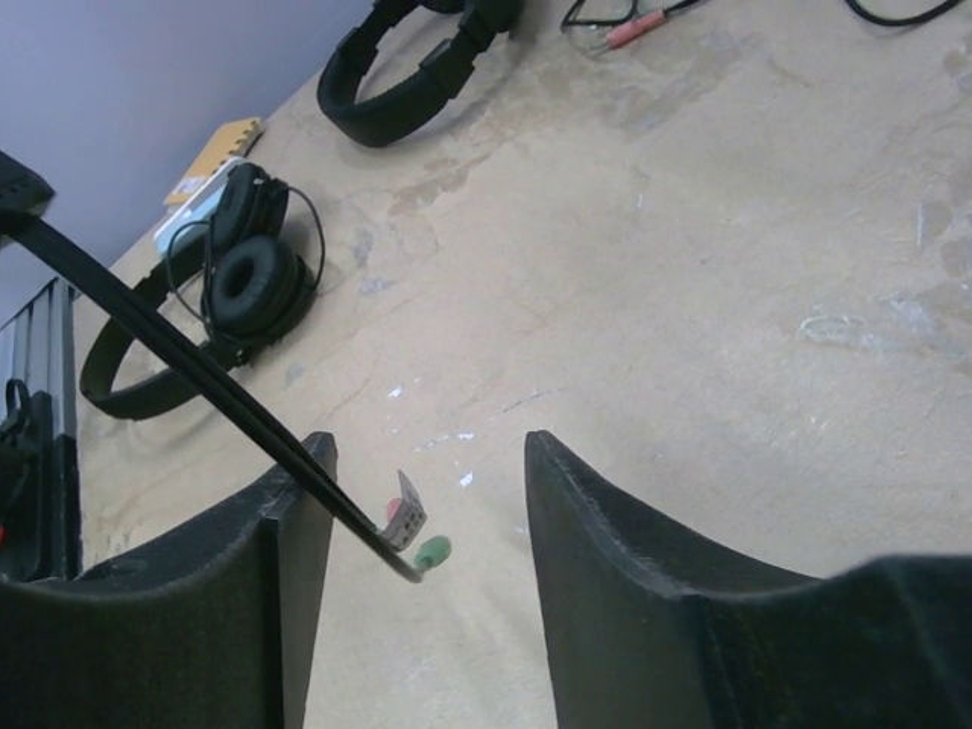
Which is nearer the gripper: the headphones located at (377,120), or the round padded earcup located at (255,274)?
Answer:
round padded earcup
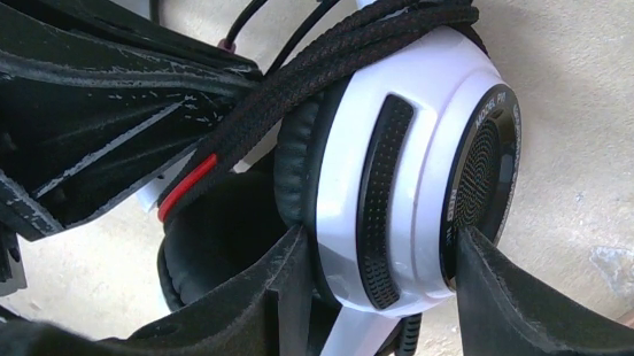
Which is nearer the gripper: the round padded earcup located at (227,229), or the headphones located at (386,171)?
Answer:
headphones
